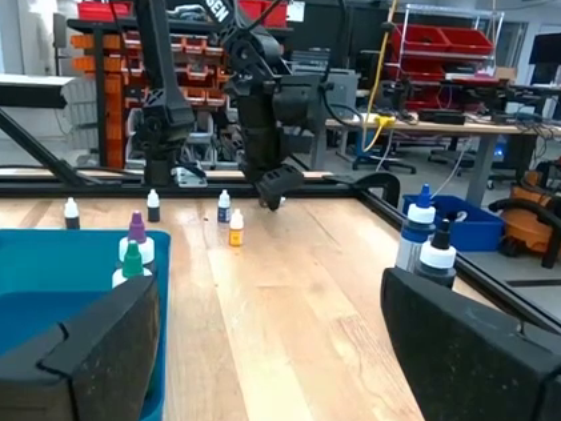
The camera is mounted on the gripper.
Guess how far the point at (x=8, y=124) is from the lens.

62.7 cm, roughly.

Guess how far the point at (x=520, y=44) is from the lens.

472.7 cm, roughly.

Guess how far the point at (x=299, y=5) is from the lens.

381.4 cm, roughly.

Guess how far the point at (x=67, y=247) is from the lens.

41.3 cm, roughly.

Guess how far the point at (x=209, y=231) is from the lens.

62.4 cm, roughly.

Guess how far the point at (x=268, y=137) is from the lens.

65.0 cm, roughly.

